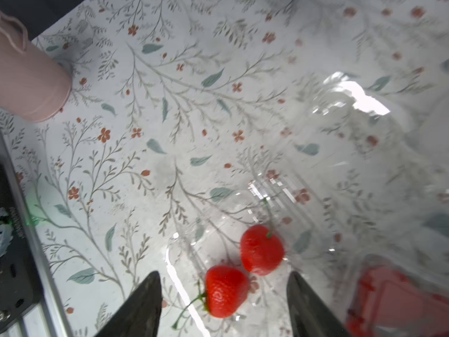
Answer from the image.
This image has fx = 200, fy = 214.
(1) Advance the TCP 100 mm along its approach direction: would it remain short of the strawberry at <260, 244>? (yes/no)
Solution: no
(2) Lateral offset, tool tip to the strawberry at <260, 244>?
Solution: 29 mm right
